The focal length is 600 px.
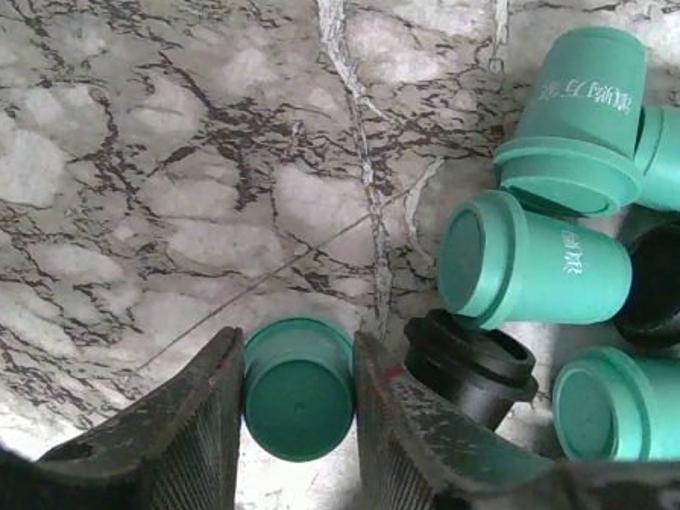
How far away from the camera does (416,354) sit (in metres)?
0.152

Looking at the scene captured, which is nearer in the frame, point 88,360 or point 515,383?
point 515,383

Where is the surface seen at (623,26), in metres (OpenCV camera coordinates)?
(0.081, -0.066, 0.176)

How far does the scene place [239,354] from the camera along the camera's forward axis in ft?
0.449

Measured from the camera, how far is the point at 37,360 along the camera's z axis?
0.165m

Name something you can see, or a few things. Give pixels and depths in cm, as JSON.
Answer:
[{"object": "black capsule", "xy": [474, 368], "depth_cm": 14.2}]

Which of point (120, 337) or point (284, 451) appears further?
point (120, 337)

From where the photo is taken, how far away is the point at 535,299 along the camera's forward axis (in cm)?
14.7

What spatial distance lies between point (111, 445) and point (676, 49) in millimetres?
184

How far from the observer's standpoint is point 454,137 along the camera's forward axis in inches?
6.82

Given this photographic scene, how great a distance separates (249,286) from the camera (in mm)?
169

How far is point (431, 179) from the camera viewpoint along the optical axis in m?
0.173

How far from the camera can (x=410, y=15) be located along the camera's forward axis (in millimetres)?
171

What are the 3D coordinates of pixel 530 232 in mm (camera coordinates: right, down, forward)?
(46, -5, 147)

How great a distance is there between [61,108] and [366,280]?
9.9 cm

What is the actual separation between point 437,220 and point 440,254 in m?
0.014

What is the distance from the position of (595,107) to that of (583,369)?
67mm

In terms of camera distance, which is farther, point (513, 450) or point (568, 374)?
point (568, 374)
